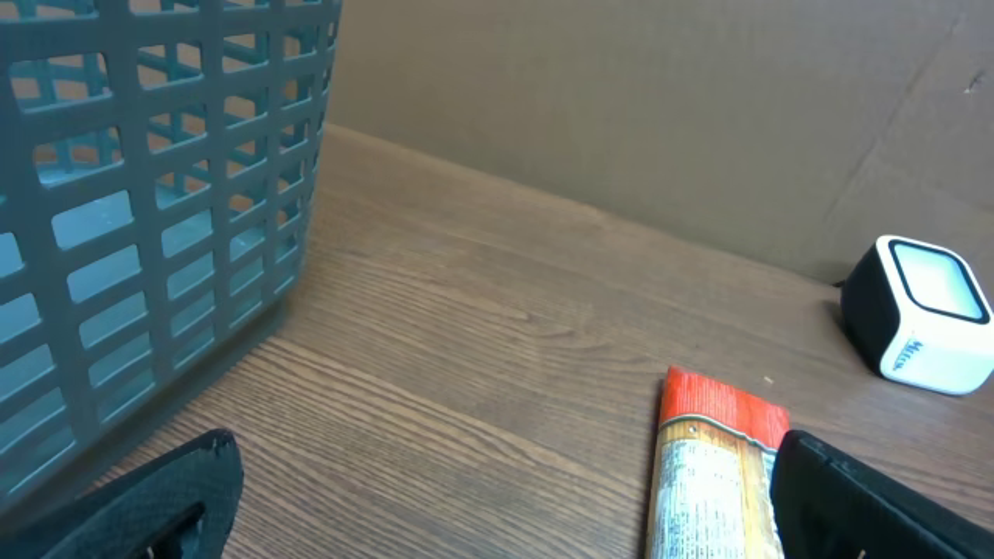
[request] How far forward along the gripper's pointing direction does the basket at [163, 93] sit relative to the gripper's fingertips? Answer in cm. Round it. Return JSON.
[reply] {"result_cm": 11}
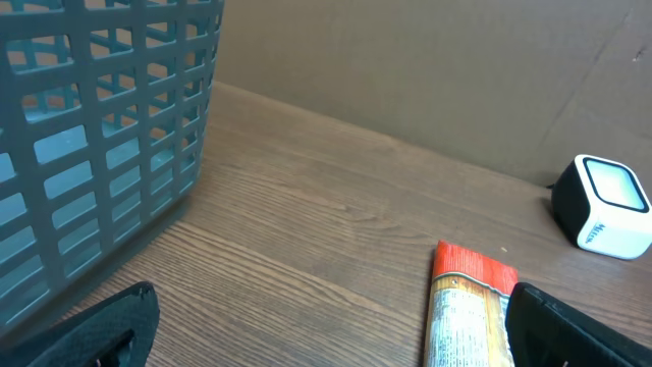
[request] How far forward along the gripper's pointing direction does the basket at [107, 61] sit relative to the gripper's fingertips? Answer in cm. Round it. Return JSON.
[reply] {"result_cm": 11}
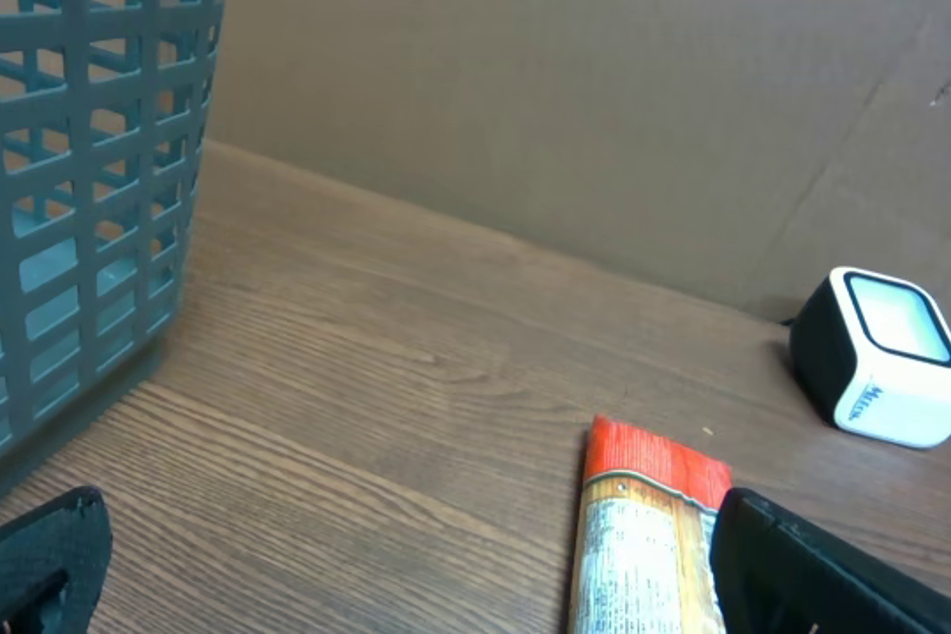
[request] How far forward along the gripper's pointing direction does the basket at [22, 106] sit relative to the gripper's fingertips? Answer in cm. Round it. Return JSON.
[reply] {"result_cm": 11}
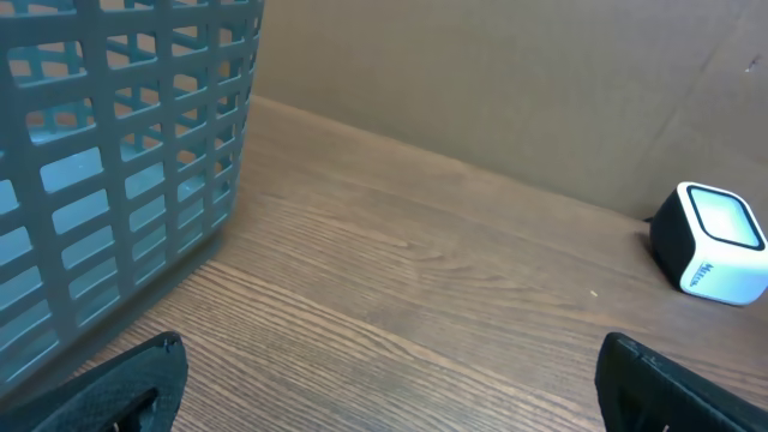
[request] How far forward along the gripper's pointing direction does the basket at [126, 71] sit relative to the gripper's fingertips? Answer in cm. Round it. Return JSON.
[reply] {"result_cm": 11}
